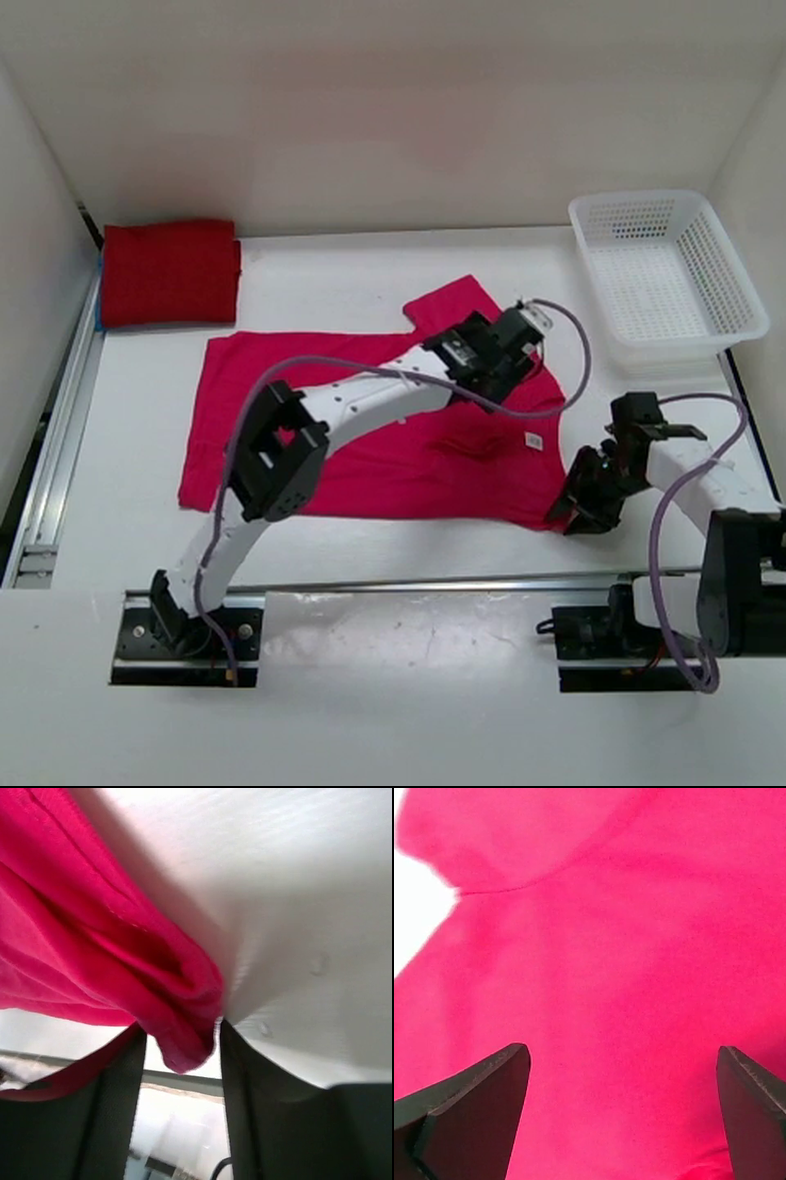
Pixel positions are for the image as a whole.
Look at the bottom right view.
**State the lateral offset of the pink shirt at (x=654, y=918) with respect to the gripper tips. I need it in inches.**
Right by 0.6 inches

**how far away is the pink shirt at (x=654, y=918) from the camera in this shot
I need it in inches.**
8.4 inches

